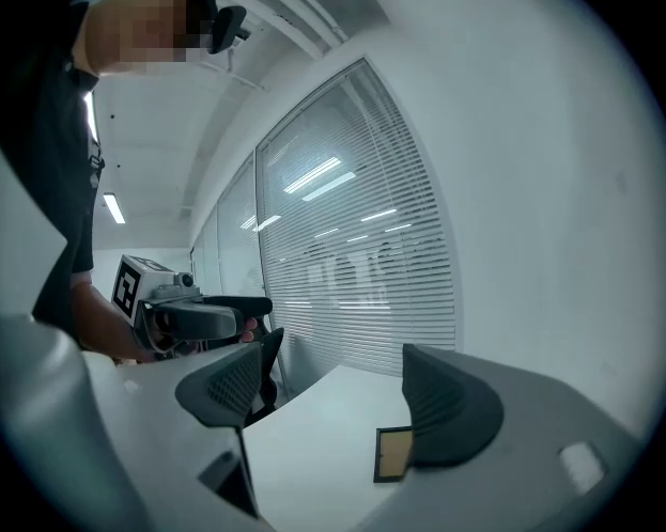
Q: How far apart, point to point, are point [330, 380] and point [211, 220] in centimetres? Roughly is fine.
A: 262 cm
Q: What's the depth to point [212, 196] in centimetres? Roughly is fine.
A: 200 cm
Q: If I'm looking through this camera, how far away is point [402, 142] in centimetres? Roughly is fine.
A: 54 cm
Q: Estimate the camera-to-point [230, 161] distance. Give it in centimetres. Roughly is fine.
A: 156 cm
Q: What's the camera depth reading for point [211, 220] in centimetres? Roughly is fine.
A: 205 cm
